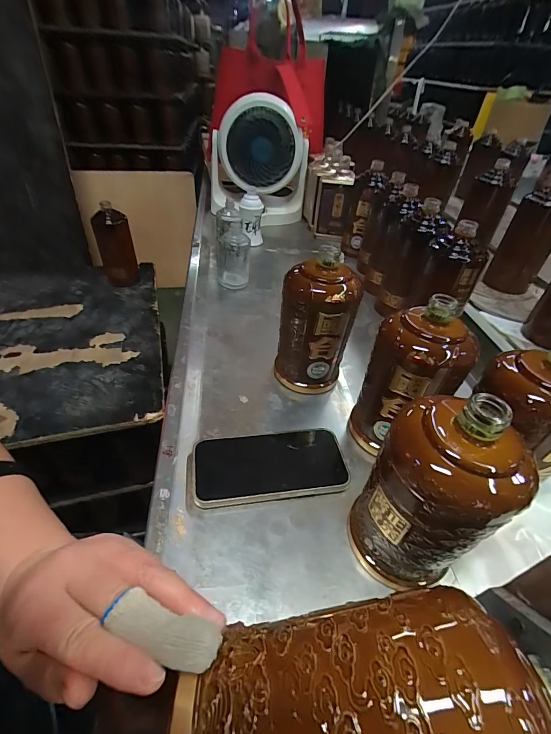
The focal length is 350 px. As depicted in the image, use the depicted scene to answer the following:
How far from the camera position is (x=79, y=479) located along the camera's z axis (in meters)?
0.608

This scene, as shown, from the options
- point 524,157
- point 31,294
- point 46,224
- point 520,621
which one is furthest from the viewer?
point 46,224

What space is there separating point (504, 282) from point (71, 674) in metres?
0.811

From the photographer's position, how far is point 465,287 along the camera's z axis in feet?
1.551

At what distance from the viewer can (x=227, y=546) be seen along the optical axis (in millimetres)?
309

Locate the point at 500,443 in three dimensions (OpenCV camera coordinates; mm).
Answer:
(143, 49, 222)

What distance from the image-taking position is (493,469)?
208 mm

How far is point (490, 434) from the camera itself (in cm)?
21.0

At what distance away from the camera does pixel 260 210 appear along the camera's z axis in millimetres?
765

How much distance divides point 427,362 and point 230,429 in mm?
224

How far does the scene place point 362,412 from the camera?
1.312ft

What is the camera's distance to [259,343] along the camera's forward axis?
536mm

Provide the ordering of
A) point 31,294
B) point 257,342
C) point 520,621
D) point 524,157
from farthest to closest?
point 524,157 > point 31,294 > point 257,342 > point 520,621

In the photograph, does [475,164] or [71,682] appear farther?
[475,164]

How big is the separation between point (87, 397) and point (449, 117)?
2.516 meters

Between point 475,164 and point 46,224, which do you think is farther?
point 46,224

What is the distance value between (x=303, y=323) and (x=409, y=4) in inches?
64.31

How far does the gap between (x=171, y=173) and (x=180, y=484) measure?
1.524 metres

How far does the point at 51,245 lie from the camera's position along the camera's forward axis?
153.0cm

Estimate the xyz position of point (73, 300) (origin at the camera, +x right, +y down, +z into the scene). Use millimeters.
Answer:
(-479, -159, 827)

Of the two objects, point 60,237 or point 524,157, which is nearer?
point 524,157

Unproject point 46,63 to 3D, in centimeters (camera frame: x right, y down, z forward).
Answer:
(-77.5, -103.1, 118.1)

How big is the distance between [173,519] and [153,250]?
61.97 inches
